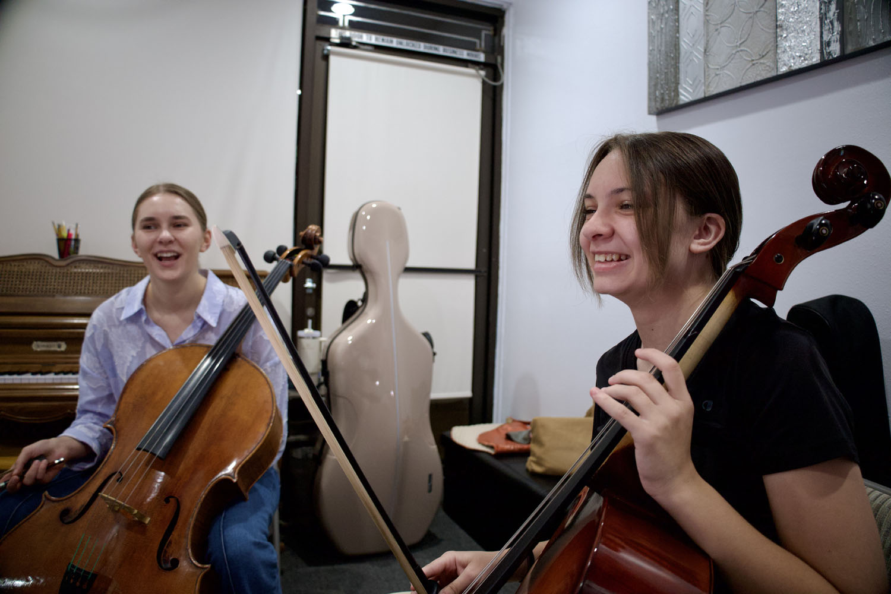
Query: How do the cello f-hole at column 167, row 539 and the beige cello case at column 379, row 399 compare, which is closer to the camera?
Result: cello f-hole
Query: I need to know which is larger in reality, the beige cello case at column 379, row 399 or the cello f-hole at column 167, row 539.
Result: beige cello case
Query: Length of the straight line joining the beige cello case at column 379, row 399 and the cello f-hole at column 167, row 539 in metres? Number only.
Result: 1.12
